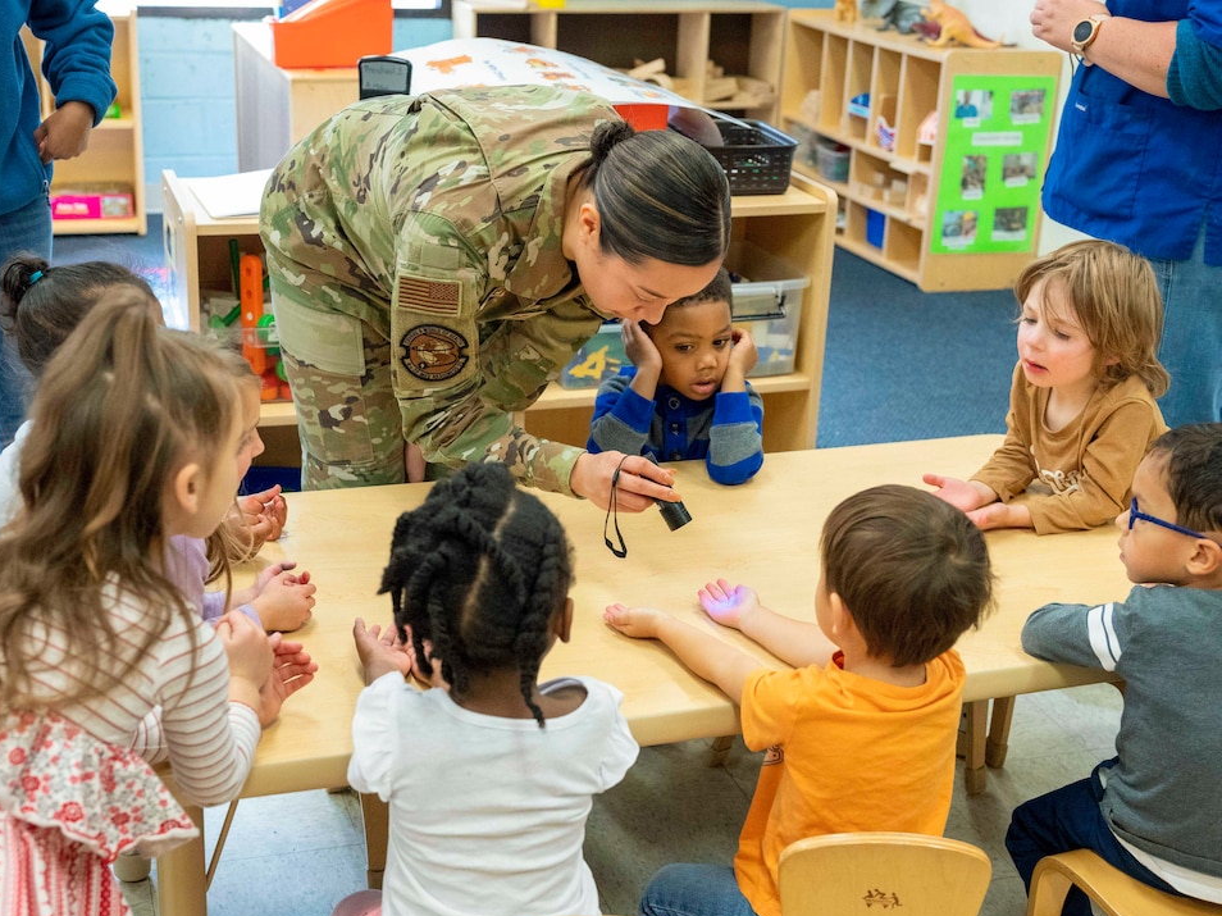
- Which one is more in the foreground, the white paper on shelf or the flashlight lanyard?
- the flashlight lanyard
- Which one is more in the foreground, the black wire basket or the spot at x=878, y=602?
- the spot at x=878, y=602
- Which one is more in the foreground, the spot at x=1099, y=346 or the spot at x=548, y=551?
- the spot at x=548, y=551
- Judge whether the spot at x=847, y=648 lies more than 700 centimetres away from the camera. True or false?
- false
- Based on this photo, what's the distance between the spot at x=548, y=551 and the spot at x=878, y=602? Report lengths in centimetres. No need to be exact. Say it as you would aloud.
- fifty centimetres
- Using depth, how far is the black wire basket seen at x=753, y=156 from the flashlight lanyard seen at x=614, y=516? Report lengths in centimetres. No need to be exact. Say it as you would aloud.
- one hundred twenty-six centimetres
